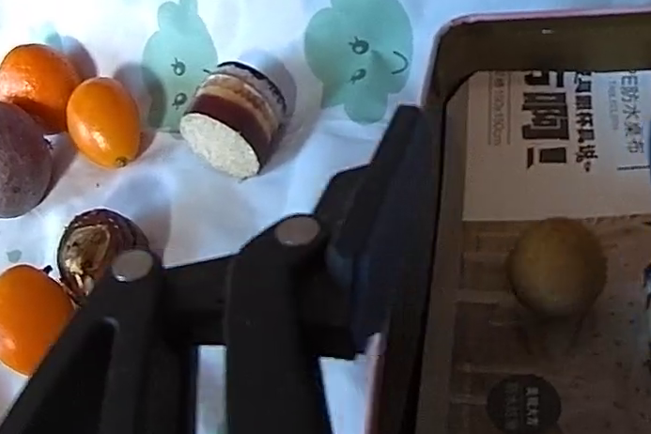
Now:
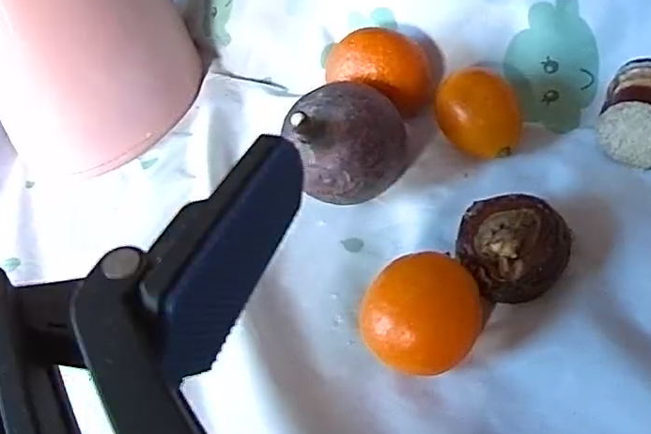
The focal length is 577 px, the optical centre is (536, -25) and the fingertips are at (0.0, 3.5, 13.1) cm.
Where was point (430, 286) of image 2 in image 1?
[18, 299]
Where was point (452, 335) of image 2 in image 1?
[34, 343]
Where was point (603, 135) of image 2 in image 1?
[192, 145]
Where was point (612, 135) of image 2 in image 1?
[198, 145]
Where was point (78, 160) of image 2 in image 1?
out of view
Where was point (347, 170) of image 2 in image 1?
out of view
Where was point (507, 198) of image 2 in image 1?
[90, 214]
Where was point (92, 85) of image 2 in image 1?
out of view
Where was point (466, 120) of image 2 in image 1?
[85, 133]
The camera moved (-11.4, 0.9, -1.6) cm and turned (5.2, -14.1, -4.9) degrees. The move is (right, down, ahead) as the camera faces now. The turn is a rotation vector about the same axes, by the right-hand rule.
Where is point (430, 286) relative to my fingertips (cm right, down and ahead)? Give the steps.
In image 1: (18, 299)
Lens distortion: too large to triangulate
Depth by eye ≈ 14.6 cm
Right of the camera ≈ -3.0 cm
Down from the camera ≈ 8.9 cm
From the fingertips = (right, down, depth) − fingertips = (-3.0, 8.9, 14.6) − (0.0, 3.5, 13.1) = (-3.0, 5.4, 1.5) cm
Between the fingers? no
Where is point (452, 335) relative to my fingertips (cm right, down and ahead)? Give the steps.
In image 1: (34, 343)
Lens distortion: too large to triangulate
Depth by eye ≈ 13.8 cm
Right of the camera ≈ -2.4 cm
Down from the camera ≈ 10.1 cm
From the fingertips = (right, down, depth) − fingertips = (-2.4, 10.1, 13.8) − (0.0, 3.5, 13.1) = (-2.4, 6.6, 0.7) cm
Between the fingers? no
